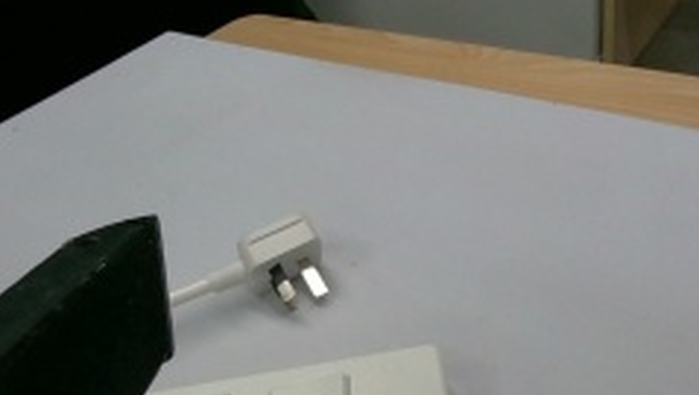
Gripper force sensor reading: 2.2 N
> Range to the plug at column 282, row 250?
28.8 centimeters
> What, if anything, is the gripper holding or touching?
Nothing visible.
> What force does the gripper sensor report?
2.2 N
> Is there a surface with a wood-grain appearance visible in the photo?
Yes, there is.
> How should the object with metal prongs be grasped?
By its plastic body, not the cable.
